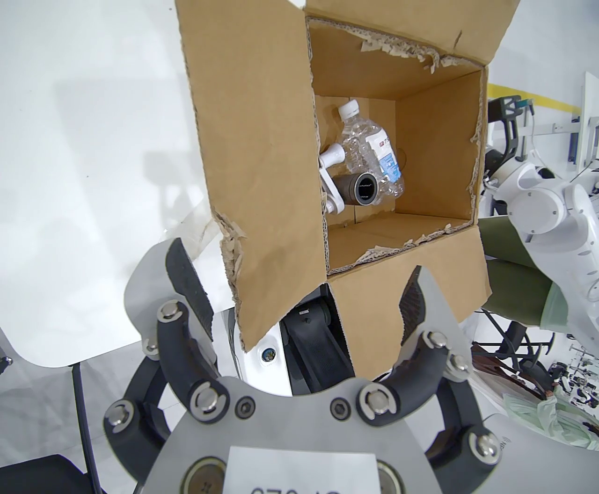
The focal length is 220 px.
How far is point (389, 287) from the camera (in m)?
0.264
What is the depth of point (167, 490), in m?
0.043
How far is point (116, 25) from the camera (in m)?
0.224
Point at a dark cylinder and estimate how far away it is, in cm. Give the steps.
Position in the image: (358, 189)
Edge pixels: (339, 192), (378, 187)
Size in the image = sqrt((378 - 339)^2 + (192 - 187)^2) = 39 px
Real size: about 5.9 cm
Distance = focal length * real size / size in the image = 220 * 5.9 / 39 = 33.3 cm
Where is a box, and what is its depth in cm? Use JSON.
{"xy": [271, 69], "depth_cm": 13.5}
